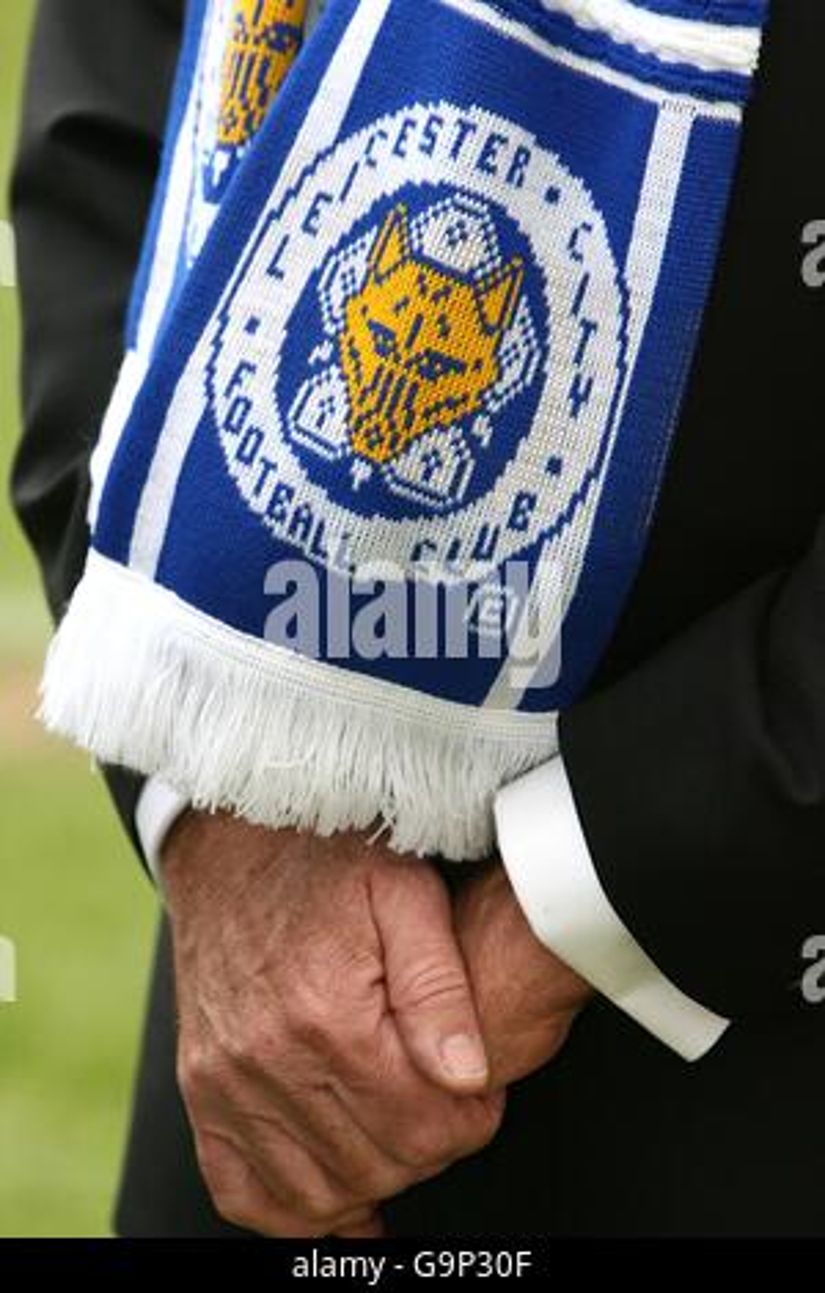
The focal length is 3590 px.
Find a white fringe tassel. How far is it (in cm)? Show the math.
Pixel: (273, 724)
Endpoints: (53, 653), (493, 796)
Span in pixels = √((493 − 53)² + (796 − 653)²) = 463 px
True span ≈ 15.7 cm
Distance = focal length × true span / span in pixels = 3590 × 15.7 / 463 = 121.7 cm
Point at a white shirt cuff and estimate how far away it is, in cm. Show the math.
Pixel: (587, 911)
Endpoints: (504, 790), (688, 1057)
Span in pixels = √((688 − 504)² + (1057 − 790)²) = 324 px
True span ≈ 10.9 cm
Distance = focal length × true span / span in pixels = 3590 × 10.9 / 324 = 120.8 cm
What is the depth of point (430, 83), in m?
1.175
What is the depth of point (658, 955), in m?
1.200
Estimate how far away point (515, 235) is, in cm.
118.5
